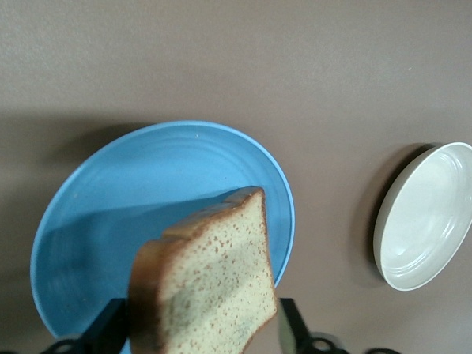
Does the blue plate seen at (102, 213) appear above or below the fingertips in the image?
above
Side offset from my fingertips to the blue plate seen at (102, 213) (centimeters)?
left: 7.1
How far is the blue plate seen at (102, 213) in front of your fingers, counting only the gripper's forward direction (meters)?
0.045
